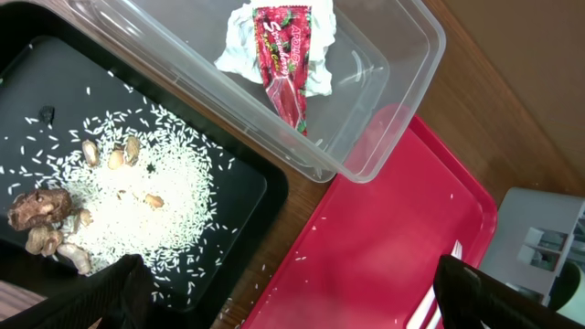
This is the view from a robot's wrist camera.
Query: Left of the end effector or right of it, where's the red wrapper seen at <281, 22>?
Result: Left.
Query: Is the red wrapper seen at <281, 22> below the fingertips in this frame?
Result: No.
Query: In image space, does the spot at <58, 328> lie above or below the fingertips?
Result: Below.
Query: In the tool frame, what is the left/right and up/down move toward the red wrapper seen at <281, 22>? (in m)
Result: Left 0.011 m, up 0.070 m.
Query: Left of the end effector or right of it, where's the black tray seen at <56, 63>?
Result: Left.
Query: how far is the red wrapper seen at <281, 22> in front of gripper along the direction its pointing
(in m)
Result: 0.247 m.
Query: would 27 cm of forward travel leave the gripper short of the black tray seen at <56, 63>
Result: No.
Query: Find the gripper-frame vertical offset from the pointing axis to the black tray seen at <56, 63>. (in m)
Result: Up 0.040 m.
